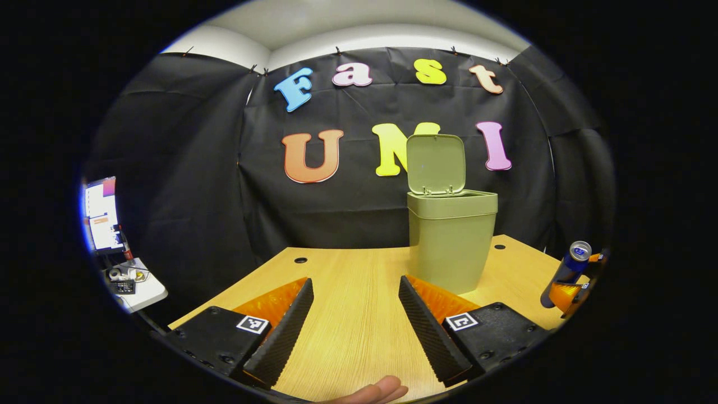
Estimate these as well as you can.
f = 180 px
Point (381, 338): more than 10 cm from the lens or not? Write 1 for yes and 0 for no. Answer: 1
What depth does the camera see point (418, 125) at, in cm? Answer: 83.2 cm.
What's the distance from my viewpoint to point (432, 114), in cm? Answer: 80.1 cm.
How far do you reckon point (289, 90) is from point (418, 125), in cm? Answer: 79.1 cm.
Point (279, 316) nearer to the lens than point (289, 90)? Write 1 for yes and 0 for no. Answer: 1
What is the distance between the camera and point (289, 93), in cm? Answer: 81.1 cm.
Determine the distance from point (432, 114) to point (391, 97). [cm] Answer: 25.0 cm.
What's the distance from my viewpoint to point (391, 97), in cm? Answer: 82.3 cm.
